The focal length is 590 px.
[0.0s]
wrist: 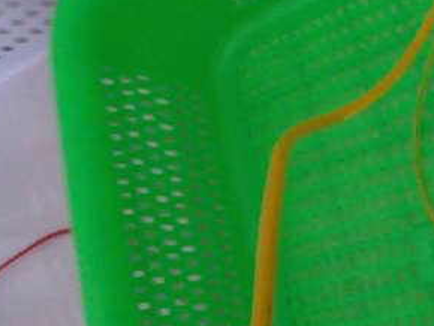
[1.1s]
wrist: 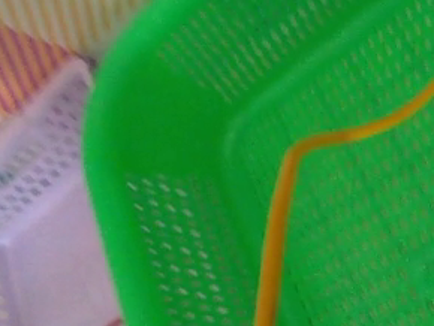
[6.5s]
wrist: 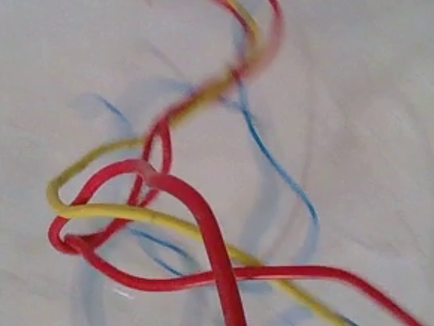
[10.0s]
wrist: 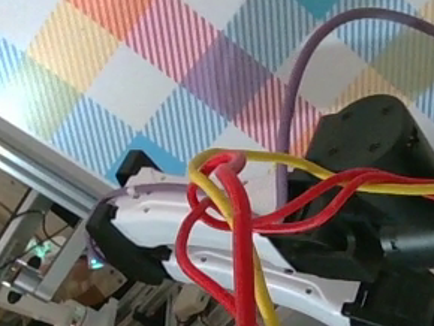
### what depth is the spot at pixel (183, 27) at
about 73.5 centimeters

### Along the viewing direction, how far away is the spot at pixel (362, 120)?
about 34.5 centimeters

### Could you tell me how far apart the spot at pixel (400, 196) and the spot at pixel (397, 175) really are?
about 2.3 centimeters

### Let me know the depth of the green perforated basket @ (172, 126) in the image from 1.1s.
about 37.7 centimeters

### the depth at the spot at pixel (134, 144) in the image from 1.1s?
about 36.4 centimeters

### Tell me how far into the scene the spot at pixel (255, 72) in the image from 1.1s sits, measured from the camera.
about 37.4 centimeters

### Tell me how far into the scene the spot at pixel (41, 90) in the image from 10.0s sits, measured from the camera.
about 76.9 centimeters

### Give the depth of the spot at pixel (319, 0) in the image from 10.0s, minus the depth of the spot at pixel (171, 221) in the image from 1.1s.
36.7 centimeters

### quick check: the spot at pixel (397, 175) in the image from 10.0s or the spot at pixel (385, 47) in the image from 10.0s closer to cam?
the spot at pixel (397, 175) in the image from 10.0s

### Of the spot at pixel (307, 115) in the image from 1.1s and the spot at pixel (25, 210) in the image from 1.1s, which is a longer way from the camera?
the spot at pixel (25, 210) in the image from 1.1s

